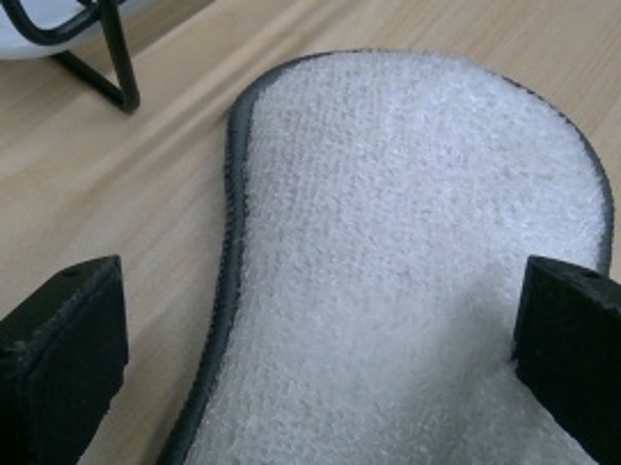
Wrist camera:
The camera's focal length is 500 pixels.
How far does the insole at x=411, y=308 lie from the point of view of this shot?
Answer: Approximately 10.3 centimetres.
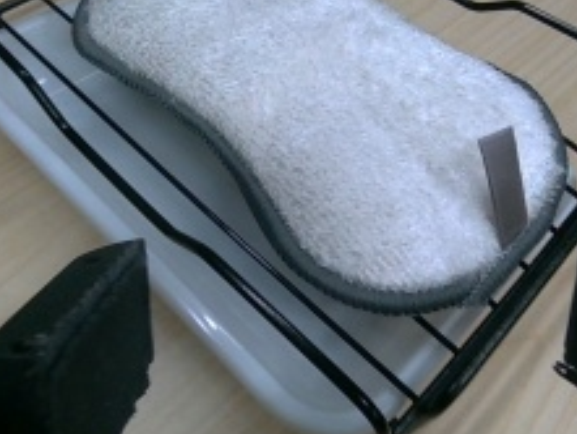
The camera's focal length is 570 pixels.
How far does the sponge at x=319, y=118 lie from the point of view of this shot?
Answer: Approximately 16.5 centimetres.
